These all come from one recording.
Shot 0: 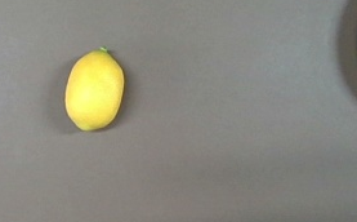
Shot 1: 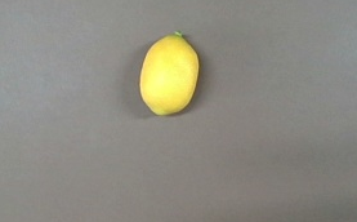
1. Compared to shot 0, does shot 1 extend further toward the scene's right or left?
left
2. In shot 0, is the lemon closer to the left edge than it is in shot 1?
yes
